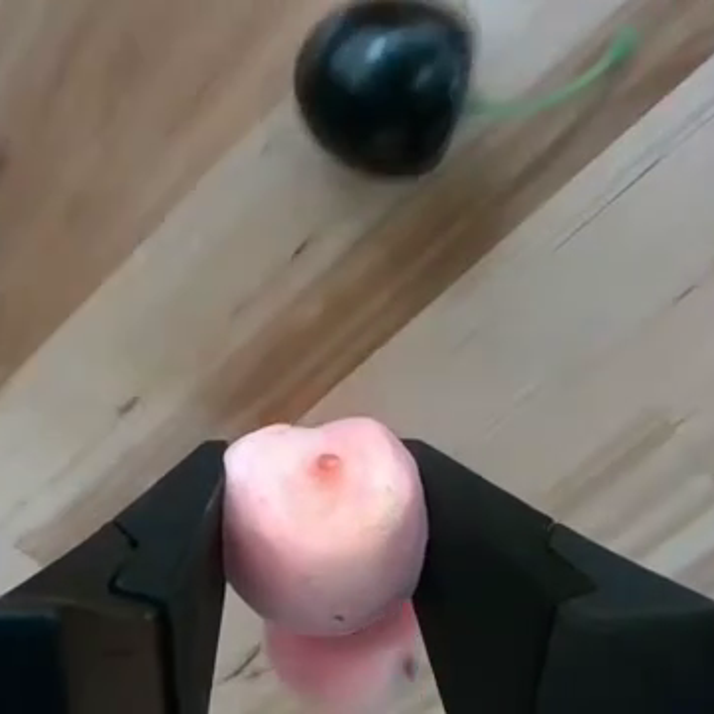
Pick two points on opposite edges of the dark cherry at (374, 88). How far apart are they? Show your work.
Actual span ~ 2.4 cm
Opposite edges: (294, 88), (467, 88)
Span in pixels = 467 - 294 = 173 px
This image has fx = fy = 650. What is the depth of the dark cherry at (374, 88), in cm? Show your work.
Depth = focal length * actual span / span in pixels = 650 * 2.4 / 173 = 9.0 cm
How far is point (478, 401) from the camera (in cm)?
12.3
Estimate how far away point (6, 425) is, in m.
0.12
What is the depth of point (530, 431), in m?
0.13
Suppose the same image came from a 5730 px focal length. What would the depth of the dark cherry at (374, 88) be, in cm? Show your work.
Depth = focal length * actual span / span in pixels = 5730 * 2.4 / 173 = 79.5 cm
